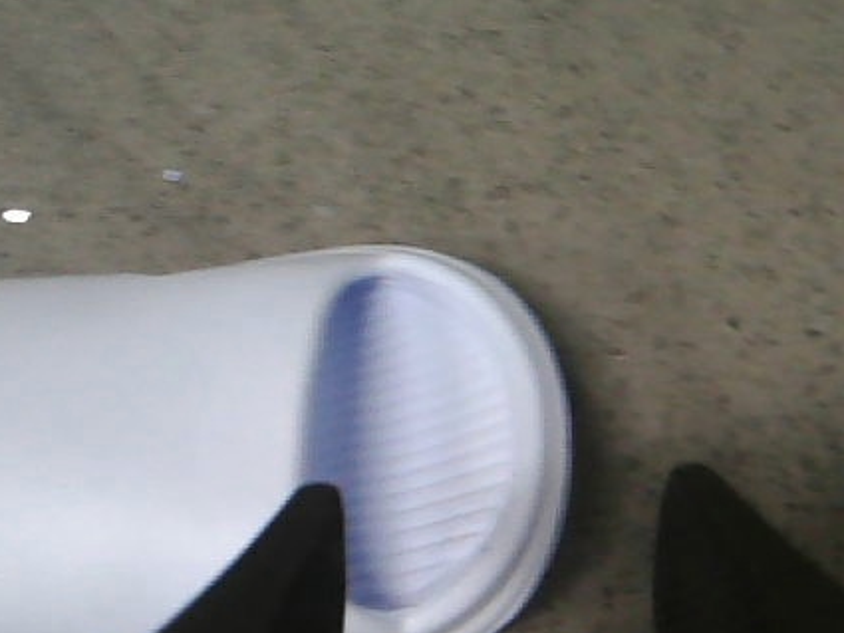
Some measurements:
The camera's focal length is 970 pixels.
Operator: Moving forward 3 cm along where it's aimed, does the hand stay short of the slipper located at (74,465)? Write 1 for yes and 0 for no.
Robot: 1
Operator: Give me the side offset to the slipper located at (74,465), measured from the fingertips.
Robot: For the slipper located at (74,465): 0.083 m to the left.
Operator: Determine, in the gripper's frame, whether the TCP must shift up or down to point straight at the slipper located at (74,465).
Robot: In the end effector's frame, the vertical direction toward the slipper located at (74,465) is down.
